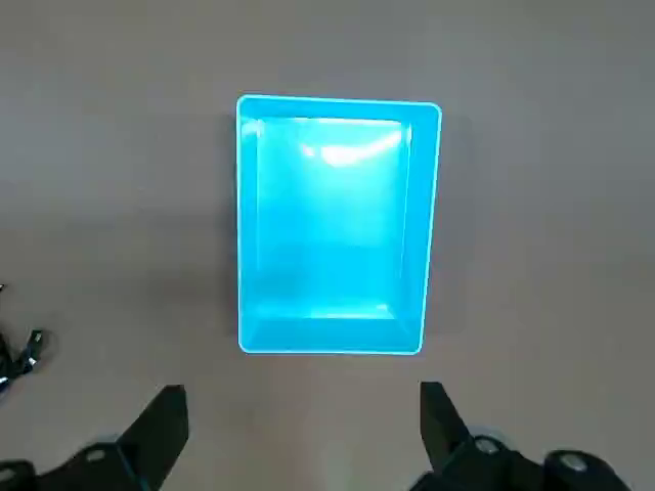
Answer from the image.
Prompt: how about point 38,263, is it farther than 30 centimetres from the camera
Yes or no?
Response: yes

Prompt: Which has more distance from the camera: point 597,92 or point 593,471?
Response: point 597,92

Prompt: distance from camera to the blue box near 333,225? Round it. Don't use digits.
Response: fifty-eight centimetres

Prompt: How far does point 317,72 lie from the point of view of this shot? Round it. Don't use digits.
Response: fifty-four centimetres

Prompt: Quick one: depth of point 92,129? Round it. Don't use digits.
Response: fifty-four centimetres

